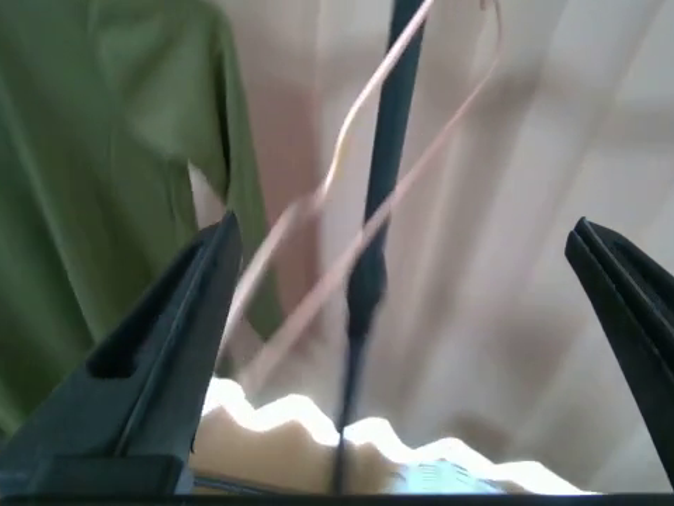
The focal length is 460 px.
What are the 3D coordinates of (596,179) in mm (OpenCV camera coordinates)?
(333, -95, 559)

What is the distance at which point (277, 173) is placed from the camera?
2.024 feet

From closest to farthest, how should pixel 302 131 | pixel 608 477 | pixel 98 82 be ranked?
pixel 98 82 → pixel 302 131 → pixel 608 477

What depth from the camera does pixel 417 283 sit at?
760 millimetres

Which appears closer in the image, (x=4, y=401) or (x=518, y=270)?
(x=4, y=401)

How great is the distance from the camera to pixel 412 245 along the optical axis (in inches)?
27.30

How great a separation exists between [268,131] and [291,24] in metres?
0.135

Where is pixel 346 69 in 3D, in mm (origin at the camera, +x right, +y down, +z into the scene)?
(11, -204, 507)

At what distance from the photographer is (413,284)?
2.496ft

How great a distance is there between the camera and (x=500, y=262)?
2.285 ft

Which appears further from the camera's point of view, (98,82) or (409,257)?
(409,257)

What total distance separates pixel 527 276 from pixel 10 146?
0.665 m

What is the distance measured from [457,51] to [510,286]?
406 mm

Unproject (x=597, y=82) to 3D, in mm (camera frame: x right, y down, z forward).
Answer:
(282, -185, 470)

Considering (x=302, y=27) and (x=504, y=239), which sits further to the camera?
(x=504, y=239)

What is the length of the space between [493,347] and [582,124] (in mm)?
494

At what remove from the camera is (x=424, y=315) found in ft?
2.700

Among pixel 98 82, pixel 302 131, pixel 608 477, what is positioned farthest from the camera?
pixel 608 477

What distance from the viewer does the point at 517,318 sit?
2.602 feet

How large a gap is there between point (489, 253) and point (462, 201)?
0.380 feet

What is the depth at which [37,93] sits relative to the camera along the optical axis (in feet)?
1.266

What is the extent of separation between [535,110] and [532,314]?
1.312 feet

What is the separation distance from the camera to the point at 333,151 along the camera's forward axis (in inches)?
23.13
